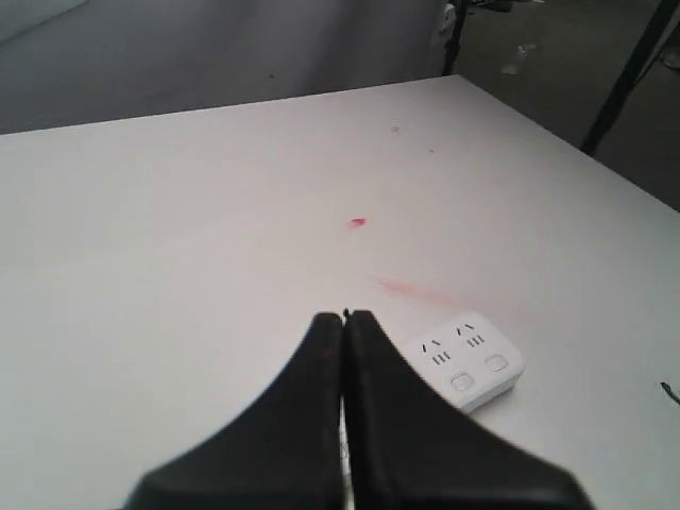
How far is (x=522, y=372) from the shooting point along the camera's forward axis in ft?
1.418

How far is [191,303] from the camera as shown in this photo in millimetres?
462

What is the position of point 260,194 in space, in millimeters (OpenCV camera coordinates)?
(-88, -42, 595)

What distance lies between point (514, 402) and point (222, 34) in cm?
78.9

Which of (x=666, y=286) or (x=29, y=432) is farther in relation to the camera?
(x=666, y=286)

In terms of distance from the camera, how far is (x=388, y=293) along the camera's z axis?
20.16 inches

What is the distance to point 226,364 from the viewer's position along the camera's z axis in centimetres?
42.2

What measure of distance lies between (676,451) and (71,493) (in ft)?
1.509

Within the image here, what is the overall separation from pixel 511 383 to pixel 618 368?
0.138 m

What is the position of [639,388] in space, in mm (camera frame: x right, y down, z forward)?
(273, 142, 480)

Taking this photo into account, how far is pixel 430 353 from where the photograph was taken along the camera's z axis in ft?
1.384

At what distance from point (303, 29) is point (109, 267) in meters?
0.742

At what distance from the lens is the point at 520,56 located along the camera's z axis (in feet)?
4.873

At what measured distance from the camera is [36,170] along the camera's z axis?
1.836 feet

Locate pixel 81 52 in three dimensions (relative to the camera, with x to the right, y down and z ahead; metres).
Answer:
(-0.388, -0.270, 0.798)

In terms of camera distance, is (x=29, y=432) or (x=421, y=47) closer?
(x=29, y=432)

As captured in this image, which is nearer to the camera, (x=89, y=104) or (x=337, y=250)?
(x=337, y=250)

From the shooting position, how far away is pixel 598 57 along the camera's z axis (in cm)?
127.8

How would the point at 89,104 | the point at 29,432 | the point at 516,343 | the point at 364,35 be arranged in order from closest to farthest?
the point at 29,432, the point at 516,343, the point at 89,104, the point at 364,35

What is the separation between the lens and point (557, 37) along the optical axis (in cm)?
137.7

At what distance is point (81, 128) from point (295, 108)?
0.923 ft

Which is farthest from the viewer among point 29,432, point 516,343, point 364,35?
point 364,35

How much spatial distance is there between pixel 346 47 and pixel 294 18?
0.552ft
